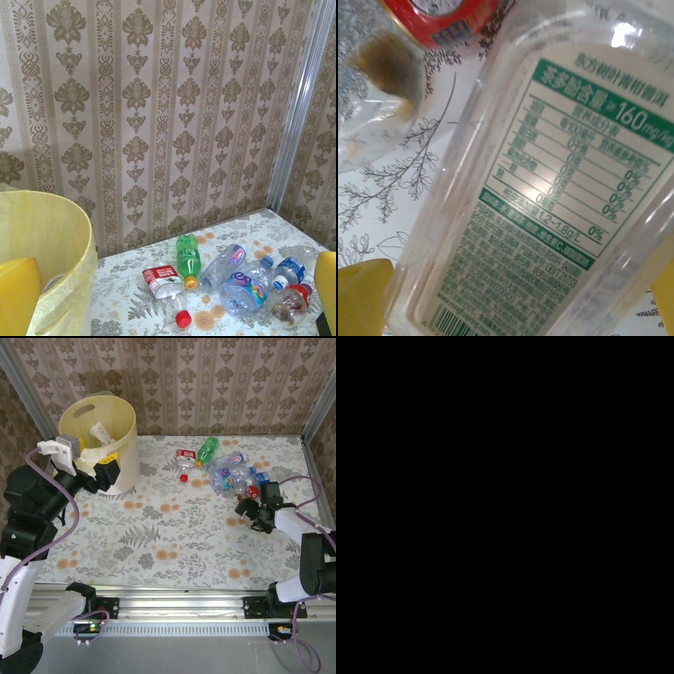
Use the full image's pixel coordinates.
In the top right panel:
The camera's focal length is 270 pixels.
> In the direction the fingers point, how far is the red label located at (434, 14) ahead of the jaws? Tell me briefly.
Close to 2.1cm.
> The red label located at (434, 14) - up or down from the gripper's centerline in the wrist image? Answer in a sentence.
Shift up.
> Which direction and how far sideways to align the fingertips with the red label located at (434, 14)? Tell me briefly.
About 2.6cm left, I think.
